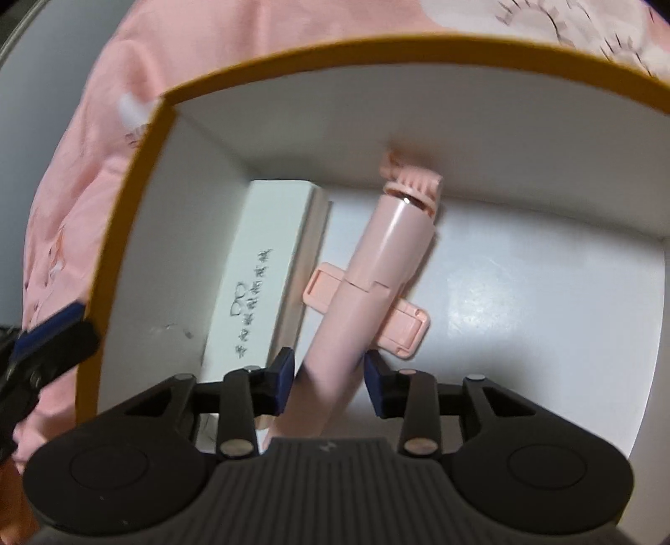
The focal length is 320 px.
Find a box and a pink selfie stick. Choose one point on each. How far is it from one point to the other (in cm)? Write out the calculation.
Box: pixel (540, 282), depth ≈ 14.2 cm
Pink selfie stick: pixel (359, 305), depth ≈ 13.1 cm
Offset in the image plane ≈ 10.2 cm
Depth offset = 14.2 - 13.1 = 1.1 cm
Distance = √(offset in the image plane² + depth offset²) = √(10.2² + 1.1²) = 10.3 cm
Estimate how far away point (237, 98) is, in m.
0.128
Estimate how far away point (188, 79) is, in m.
0.196
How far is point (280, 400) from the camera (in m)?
0.101
